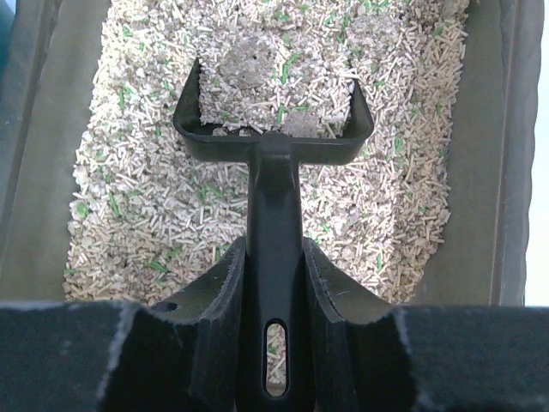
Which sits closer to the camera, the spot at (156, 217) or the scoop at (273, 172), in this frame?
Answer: the scoop at (273, 172)
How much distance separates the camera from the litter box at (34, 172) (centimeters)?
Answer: 15.9 cm
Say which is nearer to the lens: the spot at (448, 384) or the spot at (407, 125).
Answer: the spot at (448, 384)
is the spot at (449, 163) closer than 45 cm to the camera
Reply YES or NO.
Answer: YES
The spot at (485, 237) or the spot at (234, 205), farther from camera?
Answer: the spot at (234, 205)
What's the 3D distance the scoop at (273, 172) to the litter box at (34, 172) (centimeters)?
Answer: 11.5 cm
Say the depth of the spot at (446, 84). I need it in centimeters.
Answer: 21.8 cm
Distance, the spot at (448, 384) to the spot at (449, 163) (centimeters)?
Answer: 21.5 cm
